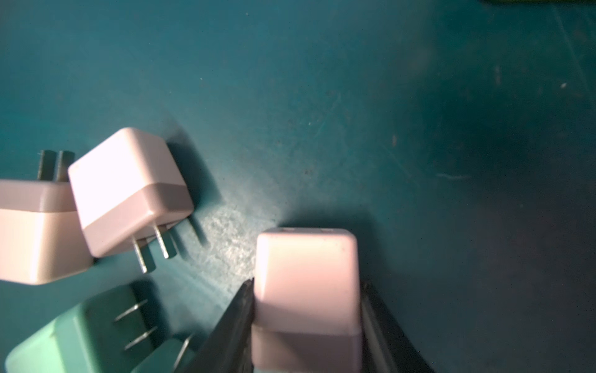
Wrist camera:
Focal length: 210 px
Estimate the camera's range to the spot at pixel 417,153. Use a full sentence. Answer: From the lens, the spot at pixel 417,153 is about 10.1 centimeters away.
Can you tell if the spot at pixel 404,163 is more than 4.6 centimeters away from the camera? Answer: Yes
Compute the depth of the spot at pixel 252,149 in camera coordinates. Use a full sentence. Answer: The camera sees the spot at pixel 252,149 at a depth of 11.3 centimeters.
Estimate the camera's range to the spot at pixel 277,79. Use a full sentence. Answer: The camera sees the spot at pixel 277,79 at a depth of 11.5 centimeters.
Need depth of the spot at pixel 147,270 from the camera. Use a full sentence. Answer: The scene depth at the spot at pixel 147,270 is 10.3 centimeters.
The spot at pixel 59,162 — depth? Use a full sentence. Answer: From the lens, the spot at pixel 59,162 is about 10.9 centimeters away.
